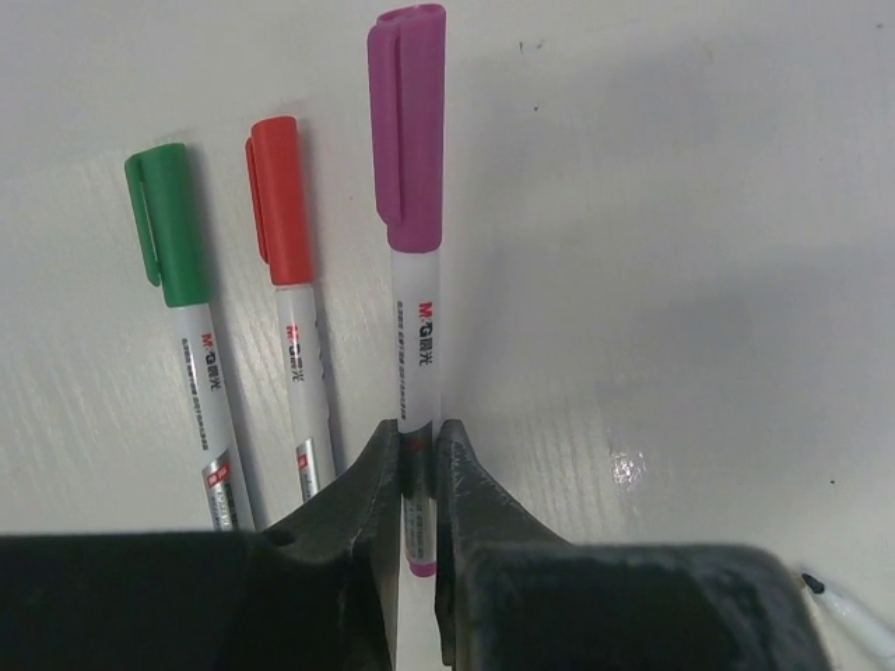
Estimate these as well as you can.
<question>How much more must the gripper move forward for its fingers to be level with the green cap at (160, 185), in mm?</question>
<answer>about 38 millimetres</answer>
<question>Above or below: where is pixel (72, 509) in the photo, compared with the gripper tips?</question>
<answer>below</answer>
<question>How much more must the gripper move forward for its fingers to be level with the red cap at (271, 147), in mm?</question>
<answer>about 44 millimetres</answer>
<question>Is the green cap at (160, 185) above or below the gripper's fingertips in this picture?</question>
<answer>above</answer>
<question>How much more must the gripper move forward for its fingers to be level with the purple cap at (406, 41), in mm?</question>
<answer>about 7 millimetres</answer>
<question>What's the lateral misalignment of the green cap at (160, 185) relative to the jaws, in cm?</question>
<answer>6.5 centimetres left</answer>
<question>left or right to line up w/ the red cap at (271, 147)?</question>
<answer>left</answer>
